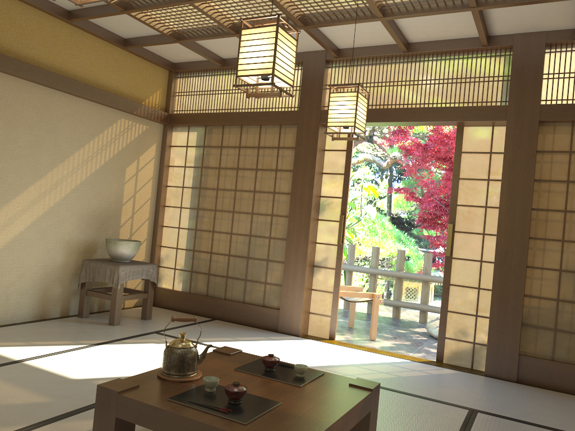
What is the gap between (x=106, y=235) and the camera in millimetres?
5498

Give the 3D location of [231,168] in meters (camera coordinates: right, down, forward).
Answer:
(-0.65, -0.55, 5.75)

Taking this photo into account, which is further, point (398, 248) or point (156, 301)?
point (398, 248)

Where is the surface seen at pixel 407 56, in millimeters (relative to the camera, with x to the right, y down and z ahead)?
(1179, -1553, 4875)

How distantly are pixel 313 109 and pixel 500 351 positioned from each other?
2913 millimetres

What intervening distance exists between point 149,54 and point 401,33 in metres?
2.91

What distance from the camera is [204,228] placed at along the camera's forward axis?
232 inches

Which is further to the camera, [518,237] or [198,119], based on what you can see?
[198,119]

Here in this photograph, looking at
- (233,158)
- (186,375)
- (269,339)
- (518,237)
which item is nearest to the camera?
(186,375)

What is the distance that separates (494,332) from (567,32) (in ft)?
8.55

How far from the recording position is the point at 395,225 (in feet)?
35.9

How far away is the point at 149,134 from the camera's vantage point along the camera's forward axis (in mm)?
5959

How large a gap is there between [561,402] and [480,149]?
2.22 m

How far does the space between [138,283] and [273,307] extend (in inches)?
68.6

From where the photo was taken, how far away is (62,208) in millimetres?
4964

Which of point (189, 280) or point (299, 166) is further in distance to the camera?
point (189, 280)

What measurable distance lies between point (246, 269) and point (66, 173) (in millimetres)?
2115

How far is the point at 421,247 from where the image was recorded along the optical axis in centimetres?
1078

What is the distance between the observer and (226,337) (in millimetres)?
4792

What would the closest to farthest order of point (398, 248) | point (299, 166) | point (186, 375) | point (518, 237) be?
point (186, 375)
point (518, 237)
point (299, 166)
point (398, 248)

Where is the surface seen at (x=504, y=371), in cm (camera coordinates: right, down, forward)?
(185, 133, 424)

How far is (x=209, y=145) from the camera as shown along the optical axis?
19.4ft

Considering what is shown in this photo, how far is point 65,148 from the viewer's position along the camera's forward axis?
4952mm
